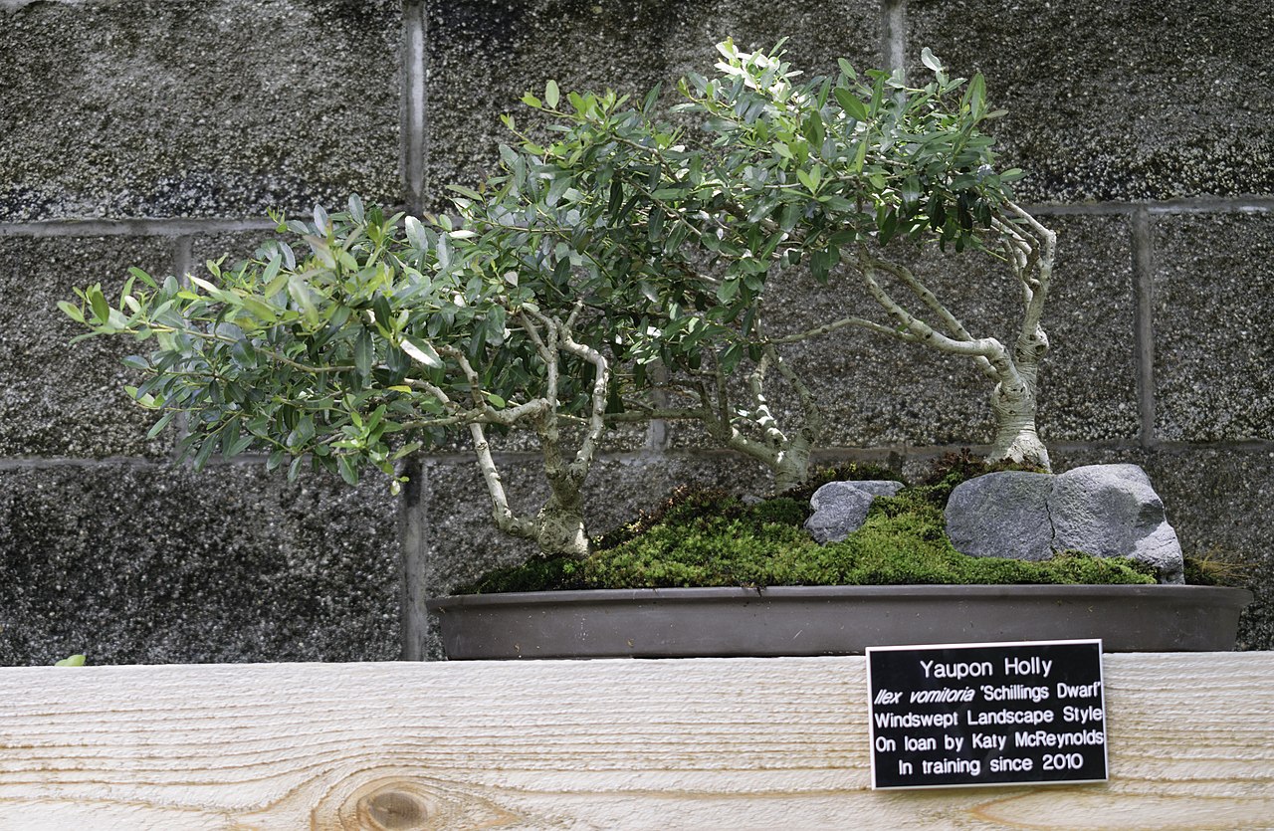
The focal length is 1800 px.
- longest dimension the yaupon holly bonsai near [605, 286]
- Measured end to end, the yaupon holly bonsai near [605, 286] is approximately 0.65 meters.
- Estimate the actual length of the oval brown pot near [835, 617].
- The true length of the oval brown pot near [835, 617], not its pixel size, is 0.55 meters.
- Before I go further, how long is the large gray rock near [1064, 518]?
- The longest side of the large gray rock near [1064, 518] is approximately 0.16 meters.
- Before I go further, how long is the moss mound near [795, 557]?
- The longest visible dimension of the moss mound near [795, 557] is 0.49 meters.
